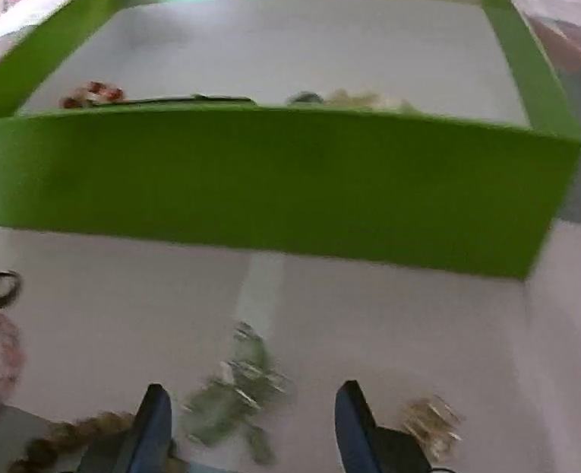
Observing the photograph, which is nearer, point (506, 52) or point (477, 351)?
point (477, 351)

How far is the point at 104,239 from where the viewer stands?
21.4 cm

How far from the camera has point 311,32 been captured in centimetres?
32.0

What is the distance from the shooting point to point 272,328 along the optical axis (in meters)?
0.176

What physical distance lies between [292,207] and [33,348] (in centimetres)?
12.5

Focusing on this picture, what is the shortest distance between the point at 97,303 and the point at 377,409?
124 millimetres

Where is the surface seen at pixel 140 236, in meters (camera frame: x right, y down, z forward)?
(-0.069, 0.000, 0.209)

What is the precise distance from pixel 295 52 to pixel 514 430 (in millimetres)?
270

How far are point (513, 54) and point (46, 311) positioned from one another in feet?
0.851

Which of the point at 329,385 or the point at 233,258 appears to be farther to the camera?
the point at 233,258

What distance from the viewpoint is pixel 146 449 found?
83mm

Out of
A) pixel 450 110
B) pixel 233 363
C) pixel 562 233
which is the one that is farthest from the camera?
pixel 450 110

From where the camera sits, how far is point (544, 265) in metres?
0.184

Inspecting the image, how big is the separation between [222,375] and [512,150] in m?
0.126

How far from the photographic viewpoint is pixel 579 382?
14.7 centimetres

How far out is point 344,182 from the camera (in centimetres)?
16.0

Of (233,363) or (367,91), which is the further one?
(367,91)

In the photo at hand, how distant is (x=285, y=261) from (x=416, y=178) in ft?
0.229

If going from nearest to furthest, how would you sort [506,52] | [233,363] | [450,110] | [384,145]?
1. [384,145]
2. [233,363]
3. [506,52]
4. [450,110]

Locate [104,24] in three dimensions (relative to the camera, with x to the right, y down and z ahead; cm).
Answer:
(-13.7, -16.4, 31.0)

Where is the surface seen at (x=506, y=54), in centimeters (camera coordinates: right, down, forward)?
(11.8, -10.1, 22.3)

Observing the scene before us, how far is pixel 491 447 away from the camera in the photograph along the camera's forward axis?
0.137 metres

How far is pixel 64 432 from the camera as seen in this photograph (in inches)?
5.66
